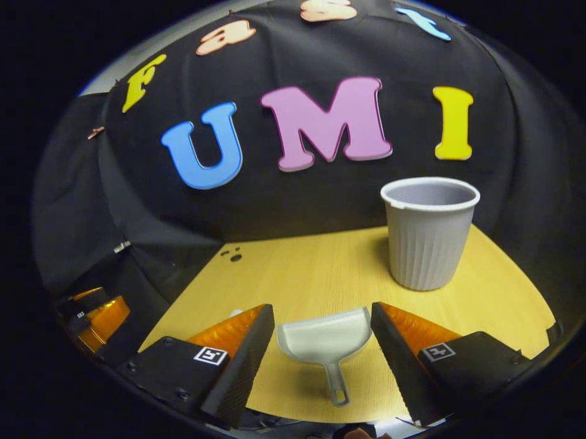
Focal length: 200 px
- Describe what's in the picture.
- A fisheye view of a light wood table with a ribbed cup-shaped container and a small dustpan between two gripper fingers, in front of a black cloth with colourful letters on it.
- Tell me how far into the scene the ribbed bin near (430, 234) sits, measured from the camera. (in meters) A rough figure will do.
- ~0.29 metres
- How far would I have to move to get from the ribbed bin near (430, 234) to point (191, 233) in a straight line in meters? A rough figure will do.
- ~0.85 metres
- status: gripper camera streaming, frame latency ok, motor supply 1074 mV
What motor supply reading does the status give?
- 1074 mV
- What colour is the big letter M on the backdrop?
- Pinkish purple
